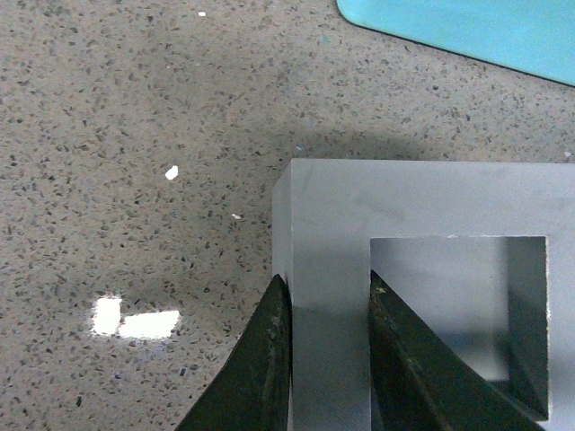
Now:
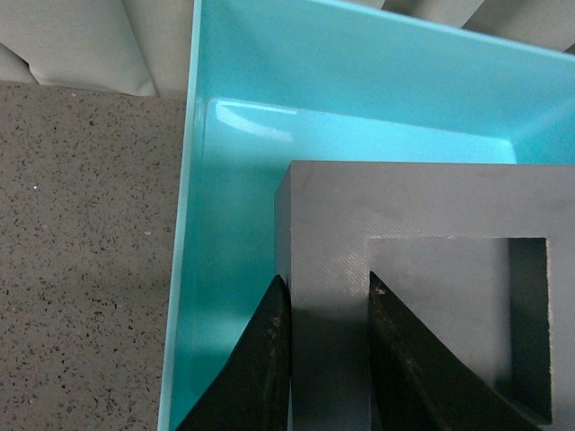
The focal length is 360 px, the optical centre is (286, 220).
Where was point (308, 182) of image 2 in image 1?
moved
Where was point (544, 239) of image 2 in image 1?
moved
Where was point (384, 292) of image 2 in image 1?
on the gripper
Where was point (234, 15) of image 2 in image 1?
out of view
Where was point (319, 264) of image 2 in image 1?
moved
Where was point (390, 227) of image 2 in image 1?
moved
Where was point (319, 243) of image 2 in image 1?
moved
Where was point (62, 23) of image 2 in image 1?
out of view
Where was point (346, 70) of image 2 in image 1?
out of view
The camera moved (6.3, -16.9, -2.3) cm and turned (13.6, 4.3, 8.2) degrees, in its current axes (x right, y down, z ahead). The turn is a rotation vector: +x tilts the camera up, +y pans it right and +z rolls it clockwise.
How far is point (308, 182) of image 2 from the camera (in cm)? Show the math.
In image 1: it moved, so can't triangulate
Depth by eye ~ 9.0 cm
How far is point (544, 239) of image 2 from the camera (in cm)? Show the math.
In image 1: it moved, so can't triangulate
Depth by eye ~ 9.8 cm
